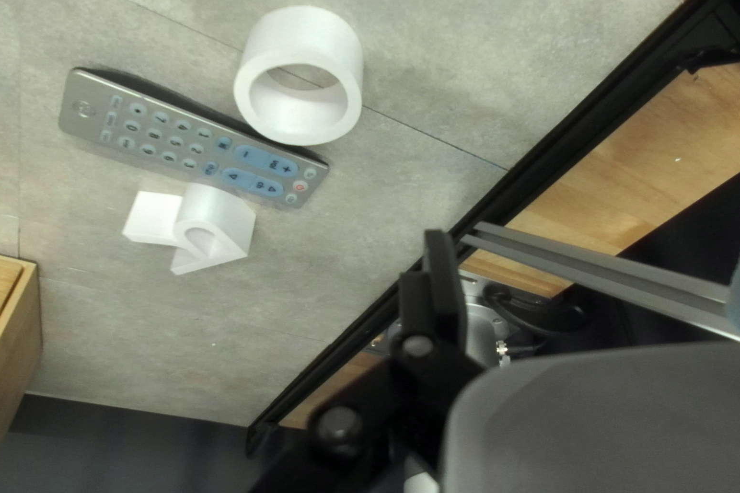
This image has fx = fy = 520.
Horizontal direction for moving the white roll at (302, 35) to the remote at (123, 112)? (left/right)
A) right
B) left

B) left

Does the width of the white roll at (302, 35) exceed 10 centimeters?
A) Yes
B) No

B) No

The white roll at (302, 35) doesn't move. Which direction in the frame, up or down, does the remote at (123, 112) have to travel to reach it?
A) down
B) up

B) up

